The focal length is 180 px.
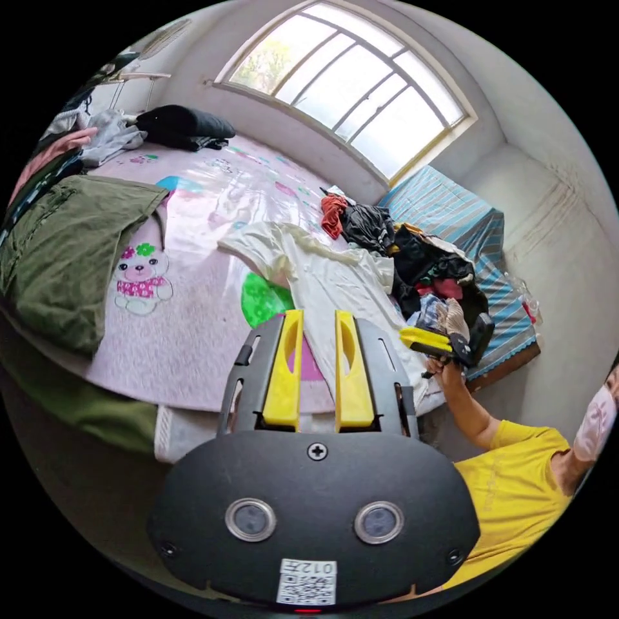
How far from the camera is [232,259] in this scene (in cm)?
47.4

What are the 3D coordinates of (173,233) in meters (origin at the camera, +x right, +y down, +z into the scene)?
(-0.393, -0.233, 0.403)

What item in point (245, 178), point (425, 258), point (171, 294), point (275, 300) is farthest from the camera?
point (425, 258)

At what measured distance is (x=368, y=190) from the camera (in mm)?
2736

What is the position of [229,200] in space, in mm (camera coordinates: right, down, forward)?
(-350, -493, 651)

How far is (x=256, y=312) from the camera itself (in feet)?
1.43

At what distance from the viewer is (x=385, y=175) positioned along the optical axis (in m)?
2.74

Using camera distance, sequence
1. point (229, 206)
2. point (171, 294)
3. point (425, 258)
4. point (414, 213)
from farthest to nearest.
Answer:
point (414, 213), point (425, 258), point (229, 206), point (171, 294)

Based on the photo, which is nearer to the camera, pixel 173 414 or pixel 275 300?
pixel 173 414

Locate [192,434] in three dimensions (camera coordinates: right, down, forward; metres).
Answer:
(-0.190, 0.194, 0.216)

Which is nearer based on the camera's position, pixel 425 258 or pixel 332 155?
pixel 425 258

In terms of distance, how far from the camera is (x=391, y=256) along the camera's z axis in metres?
1.45

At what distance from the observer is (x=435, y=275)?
131.3cm

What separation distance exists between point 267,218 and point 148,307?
25.57 inches

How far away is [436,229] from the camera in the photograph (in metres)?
1.86

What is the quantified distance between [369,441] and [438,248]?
74.78 inches

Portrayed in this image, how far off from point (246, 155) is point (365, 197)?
2392 millimetres

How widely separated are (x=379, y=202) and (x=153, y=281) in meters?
3.65

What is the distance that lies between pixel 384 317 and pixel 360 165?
9.837ft

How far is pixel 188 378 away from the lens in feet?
0.87

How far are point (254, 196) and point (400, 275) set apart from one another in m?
1.25

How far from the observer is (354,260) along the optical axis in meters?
0.99

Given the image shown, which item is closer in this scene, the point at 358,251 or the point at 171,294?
the point at 171,294
